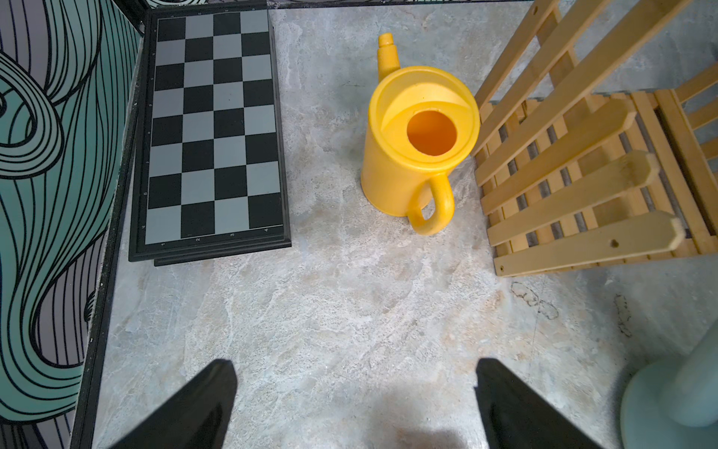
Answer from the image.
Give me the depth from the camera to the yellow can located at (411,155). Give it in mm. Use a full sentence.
The camera sees the yellow can located at (411,155) at a depth of 203 mm.
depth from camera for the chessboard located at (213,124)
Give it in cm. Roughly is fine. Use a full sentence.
Measured from the camera, the chessboard located at (213,124) is 30 cm away.
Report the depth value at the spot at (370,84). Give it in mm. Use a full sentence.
The spot at (370,84) has a depth from the camera of 359 mm.
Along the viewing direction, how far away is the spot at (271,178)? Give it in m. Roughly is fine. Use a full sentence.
The spot at (271,178) appears at a camera distance of 0.28 m.
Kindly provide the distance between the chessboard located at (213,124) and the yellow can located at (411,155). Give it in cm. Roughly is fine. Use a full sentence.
The real-world distance between the chessboard located at (213,124) and the yellow can located at (411,155) is approximately 24 cm.
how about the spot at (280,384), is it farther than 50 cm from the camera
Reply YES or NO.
NO.
